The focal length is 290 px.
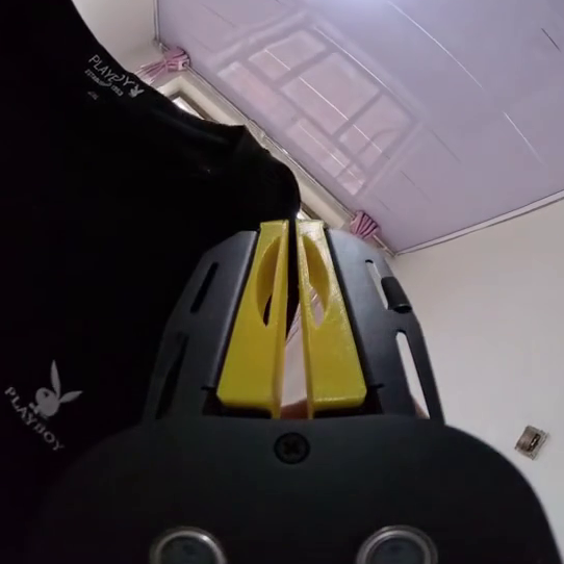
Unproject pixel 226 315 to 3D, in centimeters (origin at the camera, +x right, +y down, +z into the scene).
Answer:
(-1.5, 0.9, 8.0)

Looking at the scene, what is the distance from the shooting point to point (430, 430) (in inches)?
2.00

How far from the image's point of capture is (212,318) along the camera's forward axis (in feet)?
0.262

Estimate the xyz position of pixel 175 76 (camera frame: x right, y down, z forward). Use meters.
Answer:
(-1.145, -2.043, 2.408)

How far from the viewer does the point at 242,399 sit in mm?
66

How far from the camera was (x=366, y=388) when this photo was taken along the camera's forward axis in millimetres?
66

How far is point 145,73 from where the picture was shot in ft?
7.234

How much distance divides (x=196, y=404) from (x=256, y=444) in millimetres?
19

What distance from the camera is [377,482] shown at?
0.046m

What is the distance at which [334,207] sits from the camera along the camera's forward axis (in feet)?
8.729

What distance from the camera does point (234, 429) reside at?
2.15 inches

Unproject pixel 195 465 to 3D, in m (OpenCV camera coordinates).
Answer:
(-0.016, 0.035, 0.049)

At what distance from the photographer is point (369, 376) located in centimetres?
6.7
